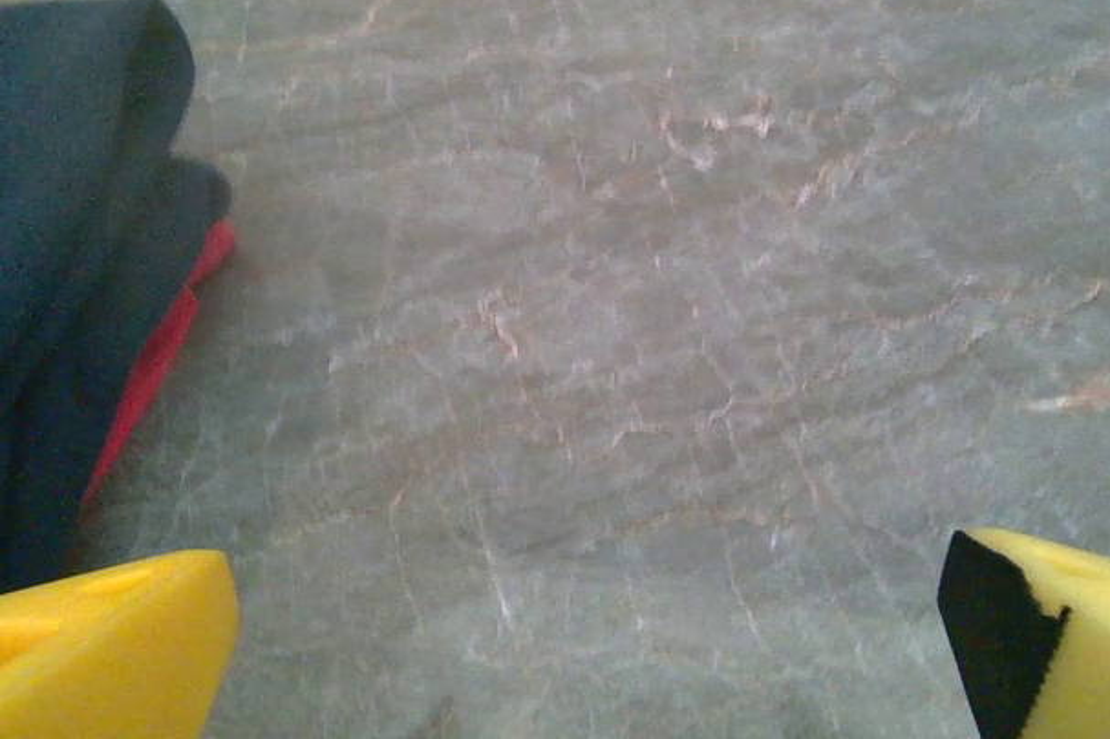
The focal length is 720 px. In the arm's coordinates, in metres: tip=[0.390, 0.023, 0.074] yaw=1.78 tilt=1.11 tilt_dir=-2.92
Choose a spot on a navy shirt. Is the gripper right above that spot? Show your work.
Navy shirt: pixel (74, 211)
Where the gripper would land: (599, 667)
Gap right in the picture ≈ -0.105 m
Gap up in the picture ≈ 0.073 m
Picture right, in the arm's axes = (cos(yaw), sin(yaw)) = (cos(1.78), sin(1.78)) = (-0.208, 0.978)
Picture up, in the arm's axes = (-sin(yaw), cos(yaw)) = (-0.978, -0.208)
Move = gap right * picture right + gap up * picture up = -0.105 * (-0.208, 0.978) + 0.073 * (-0.978, -0.208) = (-0.050, -0.118) m
Target = tip + move = (0.390, 0.023) + (-0.050, -0.118) = (0.340, -0.095) m
Distance to move = sqrt((-0.050)^2 + (-0.118)^2) = 0.128 m
Lined up (within 0.02 m)? 0.128 >= 0.02, so no
